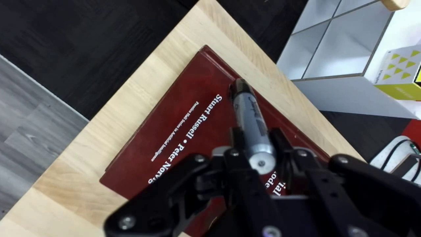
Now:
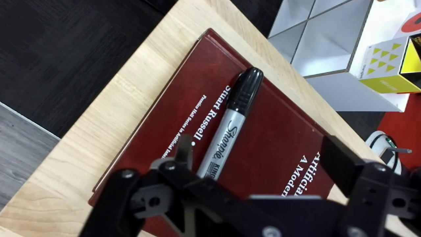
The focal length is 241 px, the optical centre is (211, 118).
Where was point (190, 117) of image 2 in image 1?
[183, 119]
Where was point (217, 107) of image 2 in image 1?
[208, 112]
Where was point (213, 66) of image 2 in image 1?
[206, 77]
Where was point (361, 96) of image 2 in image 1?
[377, 100]
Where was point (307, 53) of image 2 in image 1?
[328, 51]
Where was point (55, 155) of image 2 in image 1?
[78, 140]
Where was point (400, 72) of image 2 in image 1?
[415, 80]
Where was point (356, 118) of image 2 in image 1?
[378, 121]
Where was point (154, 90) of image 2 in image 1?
[158, 92]
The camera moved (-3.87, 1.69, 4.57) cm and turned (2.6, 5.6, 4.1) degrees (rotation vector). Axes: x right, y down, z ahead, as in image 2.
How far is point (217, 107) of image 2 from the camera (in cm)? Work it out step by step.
In image 1: (208, 112)
Lens distortion: small
Corrected for the turn = (208, 112) rotated by (-2.6, -5.6, -4.1) degrees = (184, 124)
Shift in x = 184 − 217 = -33 px
Pixels from centre = 184 − 211 = -27 px
Depth = (focal length × move right − pixels from centre × move ahead) ÷ shift = (241 × (-3.87) − (-27) × 4.57) ÷ (-33) = (-932.67 − (-123.39)) ÷ (-33) = -809.28 ÷ (-33) = 24.5 cm
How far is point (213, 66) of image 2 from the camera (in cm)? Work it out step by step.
In image 1: (206, 77)
Lens distortion: small
Corrected for the turn = (206, 77) rotated by (-2.6, -5.6, -4.1) degrees = (180, 89)
Shift in x = 180 − 213 = -33 px
Pixels from centre = 180 − 211 = -31 px
Depth = (focal length × move right − pixels from centre × move ahead) ÷ shift = (241 × (-3.87) − (-31) × 4.57) ÷ (-33) = (-932.67 − (-141.67)) ÷ (-33) = -791 ÷ (-33) = 24.0 cm
